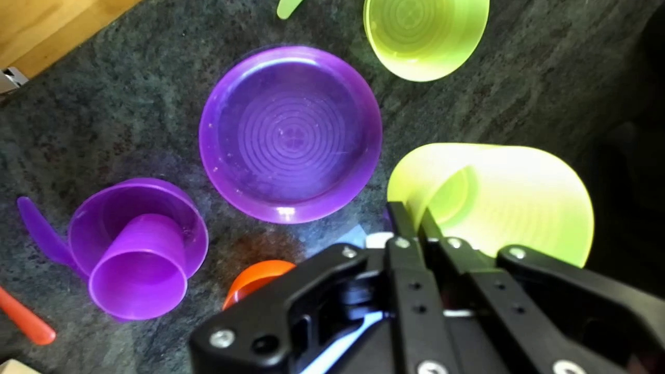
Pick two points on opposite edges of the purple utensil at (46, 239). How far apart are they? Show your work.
Real span ~ 7.9 cm
Edges: (17, 203), (69, 266)
Span in pixels = sqrt((69 - 17)**2 + (266 - 203)**2) = 82 px
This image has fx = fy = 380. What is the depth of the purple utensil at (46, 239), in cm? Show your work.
Distance = focal length * real span / span in pixels = 380 * 7.9 / 82 = 36.6 cm
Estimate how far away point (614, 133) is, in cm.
51.0
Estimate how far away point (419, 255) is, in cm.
12.0
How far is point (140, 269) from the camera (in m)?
0.391
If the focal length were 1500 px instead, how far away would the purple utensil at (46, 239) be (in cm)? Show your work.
Distance = focal length * real span / span in pixels = 1500 * 7.9 / 82 = 144.5 cm
